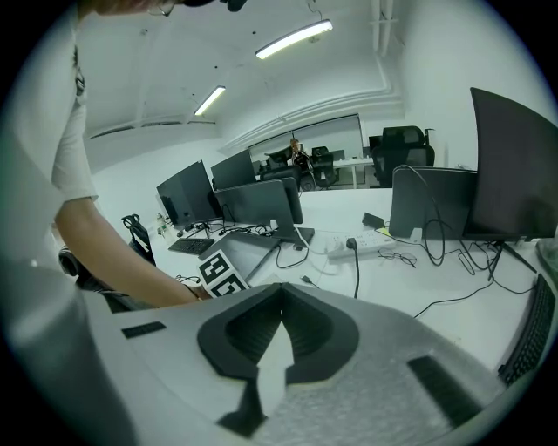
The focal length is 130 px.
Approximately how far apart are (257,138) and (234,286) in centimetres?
460.9

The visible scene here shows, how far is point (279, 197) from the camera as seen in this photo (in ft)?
1.955

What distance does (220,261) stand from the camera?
24.1cm

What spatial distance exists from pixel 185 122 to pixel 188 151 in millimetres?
1026

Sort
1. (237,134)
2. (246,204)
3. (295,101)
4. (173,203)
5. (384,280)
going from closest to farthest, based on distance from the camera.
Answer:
1. (384,280)
2. (246,204)
3. (173,203)
4. (295,101)
5. (237,134)

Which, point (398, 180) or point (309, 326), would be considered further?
point (398, 180)

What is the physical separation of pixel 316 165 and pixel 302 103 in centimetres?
173.6

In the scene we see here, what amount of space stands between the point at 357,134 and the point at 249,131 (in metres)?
2.804

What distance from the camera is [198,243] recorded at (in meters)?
0.752

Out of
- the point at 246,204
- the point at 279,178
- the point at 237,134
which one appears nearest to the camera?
the point at 246,204

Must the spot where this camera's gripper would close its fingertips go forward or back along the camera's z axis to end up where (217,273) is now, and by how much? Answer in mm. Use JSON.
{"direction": "forward", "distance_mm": 113}

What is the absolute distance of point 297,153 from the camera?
2555mm

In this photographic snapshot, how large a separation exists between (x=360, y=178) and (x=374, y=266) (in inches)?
134.27

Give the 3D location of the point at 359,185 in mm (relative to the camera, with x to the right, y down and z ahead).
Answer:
(2059, -888, 3091)

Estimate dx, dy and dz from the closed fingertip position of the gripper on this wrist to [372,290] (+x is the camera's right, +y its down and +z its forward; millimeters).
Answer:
(251, 138, 177)

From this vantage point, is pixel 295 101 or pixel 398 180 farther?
pixel 295 101

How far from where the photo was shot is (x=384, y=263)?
34.0 cm

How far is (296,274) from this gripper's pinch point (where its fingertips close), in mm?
339

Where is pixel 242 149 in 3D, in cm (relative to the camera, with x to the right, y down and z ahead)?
(-142.0, -260.6, 448.9)

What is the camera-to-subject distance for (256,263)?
1.550 feet

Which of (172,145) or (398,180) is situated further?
(172,145)

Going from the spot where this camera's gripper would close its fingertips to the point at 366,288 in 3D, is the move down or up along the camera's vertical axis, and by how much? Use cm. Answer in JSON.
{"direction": "down", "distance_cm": 13.6}

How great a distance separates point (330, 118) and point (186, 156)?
4361 mm

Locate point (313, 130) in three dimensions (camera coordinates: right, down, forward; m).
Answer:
(0.870, -2.376, 3.079)

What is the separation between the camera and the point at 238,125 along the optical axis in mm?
3828

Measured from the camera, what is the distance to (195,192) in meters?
0.726

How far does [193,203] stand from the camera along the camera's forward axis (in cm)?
77.5
